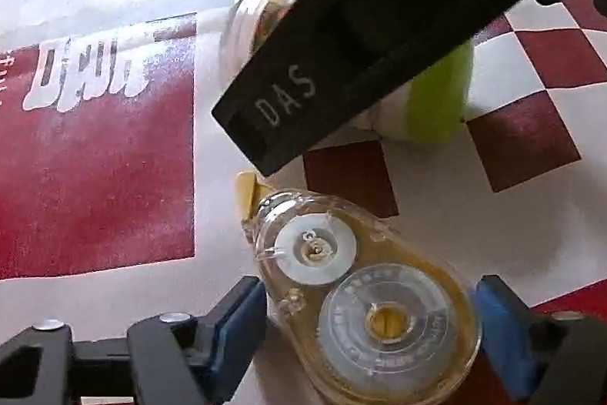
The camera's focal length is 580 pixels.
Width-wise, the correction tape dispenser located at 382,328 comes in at 4.4cm.
